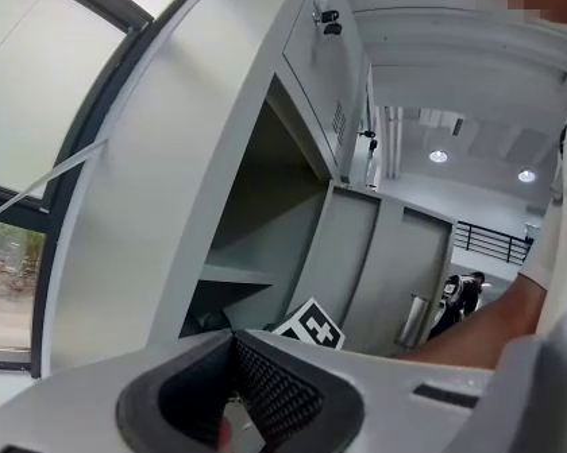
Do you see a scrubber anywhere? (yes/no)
no
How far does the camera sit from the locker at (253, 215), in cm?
Approximately 46.6 centimetres.
